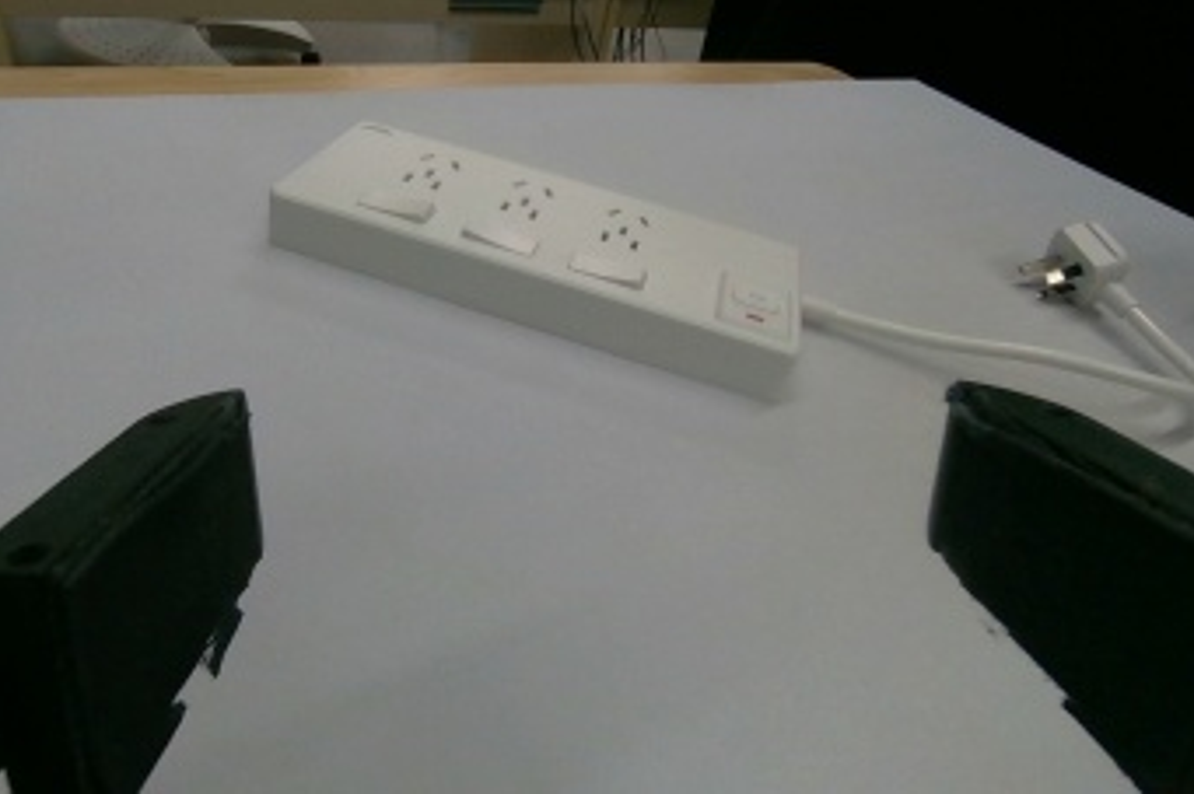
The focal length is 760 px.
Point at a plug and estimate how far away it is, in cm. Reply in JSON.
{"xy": [1083, 264], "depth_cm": 37.8}
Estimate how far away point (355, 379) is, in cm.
26.2
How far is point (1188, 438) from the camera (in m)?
0.318
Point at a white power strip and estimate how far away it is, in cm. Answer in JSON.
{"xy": [554, 253], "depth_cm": 29.8}
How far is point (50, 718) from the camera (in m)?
0.061
